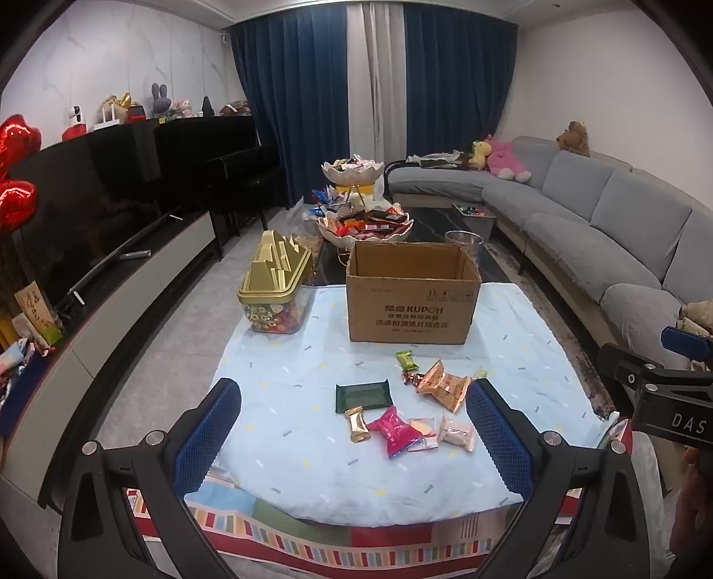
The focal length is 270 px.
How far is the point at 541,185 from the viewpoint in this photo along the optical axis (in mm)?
1756

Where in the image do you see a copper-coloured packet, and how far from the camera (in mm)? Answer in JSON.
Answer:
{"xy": [444, 385], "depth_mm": 398}

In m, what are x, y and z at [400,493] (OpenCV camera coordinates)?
(0.063, 0.252, 0.294)

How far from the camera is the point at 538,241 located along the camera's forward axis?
115.9 centimetres

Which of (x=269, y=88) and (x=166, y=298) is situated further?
(x=269, y=88)

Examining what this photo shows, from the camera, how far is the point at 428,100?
2133 mm

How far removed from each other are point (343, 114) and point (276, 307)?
8.259ft

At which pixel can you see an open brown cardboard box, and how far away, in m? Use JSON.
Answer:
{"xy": [411, 291], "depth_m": 0.449}

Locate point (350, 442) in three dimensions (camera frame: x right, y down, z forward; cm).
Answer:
(-0.5, 20.4, 36.5)

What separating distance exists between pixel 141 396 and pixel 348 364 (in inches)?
40.12

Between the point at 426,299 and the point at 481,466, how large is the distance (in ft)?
0.935

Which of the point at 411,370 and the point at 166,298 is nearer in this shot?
the point at 411,370

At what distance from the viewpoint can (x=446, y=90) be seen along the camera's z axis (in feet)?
6.689

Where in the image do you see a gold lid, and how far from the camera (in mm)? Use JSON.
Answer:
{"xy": [276, 284], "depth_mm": 514}

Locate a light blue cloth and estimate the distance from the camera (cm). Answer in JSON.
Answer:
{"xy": [285, 401], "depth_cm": 42.7}

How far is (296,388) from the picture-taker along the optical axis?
45.1cm

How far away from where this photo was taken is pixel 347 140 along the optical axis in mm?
2381

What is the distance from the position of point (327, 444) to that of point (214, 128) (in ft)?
7.749

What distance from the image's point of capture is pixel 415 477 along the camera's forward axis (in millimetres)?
312

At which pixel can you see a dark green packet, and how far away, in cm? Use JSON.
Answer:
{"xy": [362, 396], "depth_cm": 42.4}

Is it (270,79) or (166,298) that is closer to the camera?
(166,298)

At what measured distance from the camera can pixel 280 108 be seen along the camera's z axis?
2181 millimetres

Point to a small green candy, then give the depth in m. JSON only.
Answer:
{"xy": [406, 360], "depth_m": 0.475}
